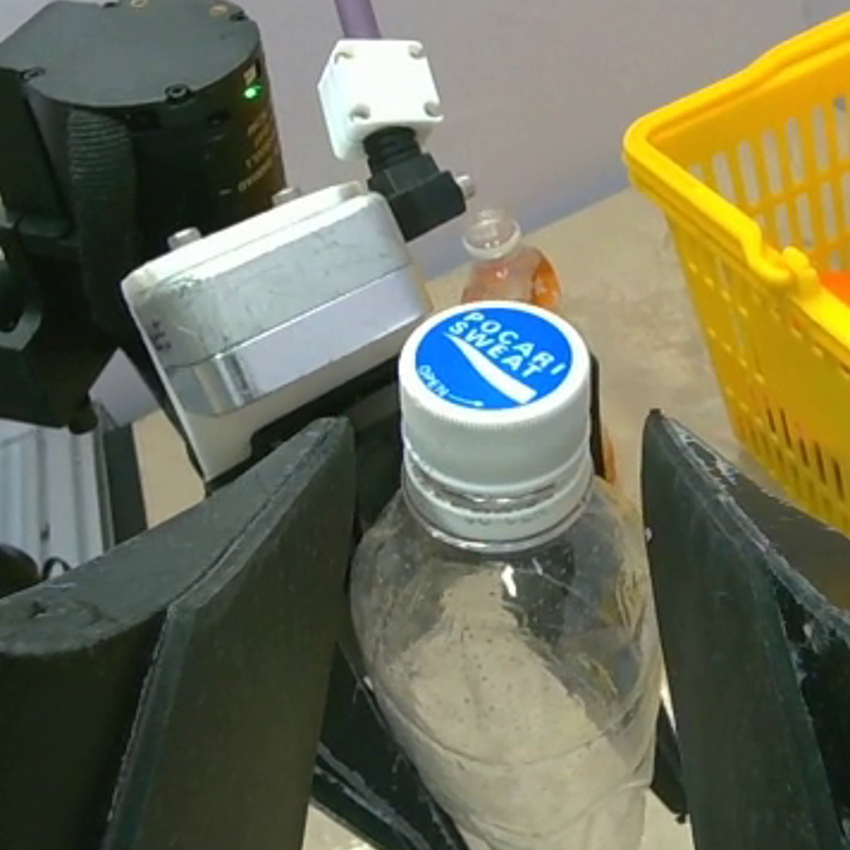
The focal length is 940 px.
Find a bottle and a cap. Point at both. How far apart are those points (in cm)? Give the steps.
Bottle: at (500, 588), depth ≈ 14.9 cm
Cap: at (495, 380), depth ≈ 13.7 cm
Offset across the image ≈ 3.4 cm
Depth offset = 14.9 - 13.7 = 1.2 cm
Distance = √(offset across the image² + depth offset²) = √(3.4² + 1.2²) = 3.6 cm
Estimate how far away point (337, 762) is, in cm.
20.7
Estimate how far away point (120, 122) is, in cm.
20.4
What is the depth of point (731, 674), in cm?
8.7
